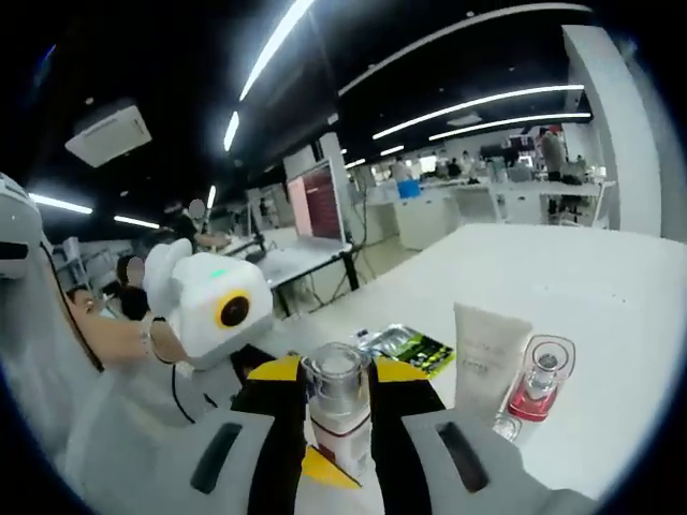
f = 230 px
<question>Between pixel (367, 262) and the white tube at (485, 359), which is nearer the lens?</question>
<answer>the white tube at (485, 359)</answer>
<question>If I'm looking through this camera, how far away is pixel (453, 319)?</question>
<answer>0.399 meters</answer>
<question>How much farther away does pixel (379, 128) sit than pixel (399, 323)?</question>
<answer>4.280 meters</answer>
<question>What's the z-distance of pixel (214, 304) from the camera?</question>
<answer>0.112 meters</answer>
